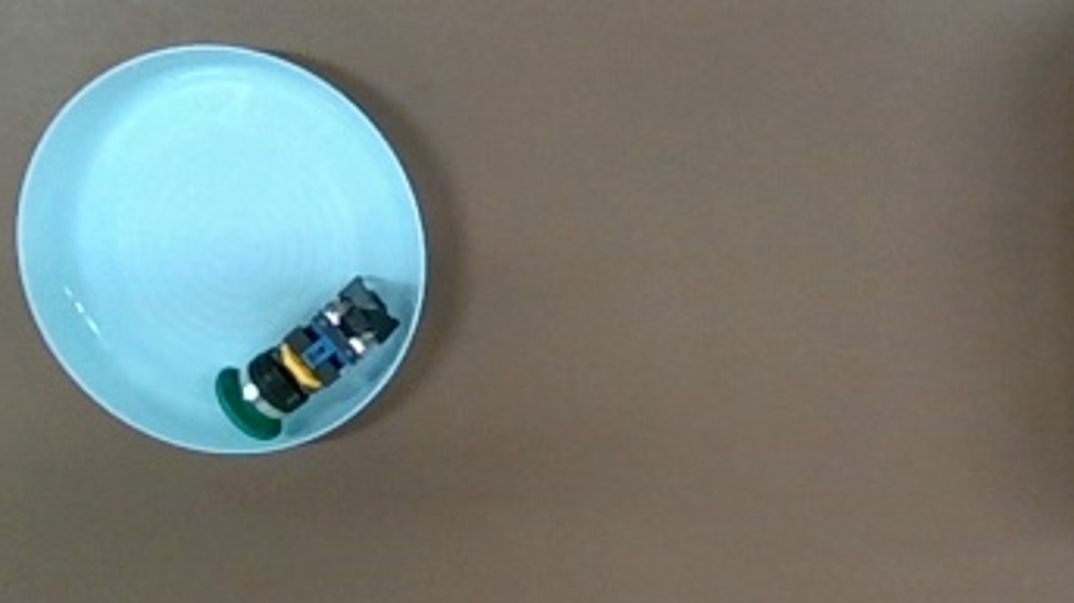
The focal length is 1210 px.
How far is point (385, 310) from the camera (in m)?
0.539
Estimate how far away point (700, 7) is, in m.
0.526
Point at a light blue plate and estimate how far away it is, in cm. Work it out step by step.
Location: (207, 192)
Edges: (20, 249), (423, 249)
Size in the image = 423 - 20 = 403 px
Actual size ≈ 18.4 cm
Distance from the camera = focal length × actual size / size in the image = 1210 × 18.4 / 403 = 55.2 cm
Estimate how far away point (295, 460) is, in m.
0.570
